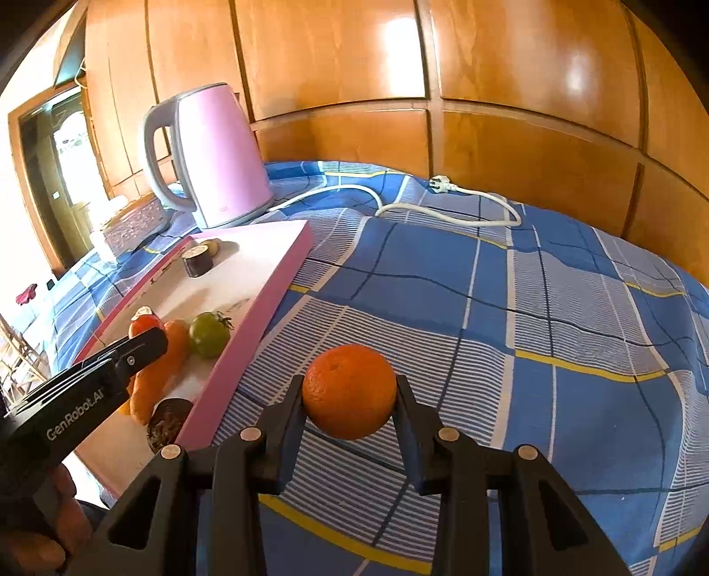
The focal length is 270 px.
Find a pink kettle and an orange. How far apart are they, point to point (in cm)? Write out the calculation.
Pink kettle: pixel (220, 170), depth ~ 33.2 cm
Orange: pixel (350, 383), depth ~ 9.6 cm
Offset in the image plane ~ 29.8 cm
Depth offset = 33.2 - 9.6 = 23.6 cm
Total distance = sqrt(offset in the image plane**2 + depth offset**2) = sqrt(29.8**2 + 23.6**2) = 38.0 cm
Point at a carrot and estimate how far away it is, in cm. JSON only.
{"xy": [153, 379], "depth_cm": 14.0}
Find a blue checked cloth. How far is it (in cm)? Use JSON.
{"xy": [550, 332], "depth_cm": 17.9}
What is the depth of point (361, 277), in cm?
25.4
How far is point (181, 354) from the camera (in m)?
0.171
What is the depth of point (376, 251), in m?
0.278
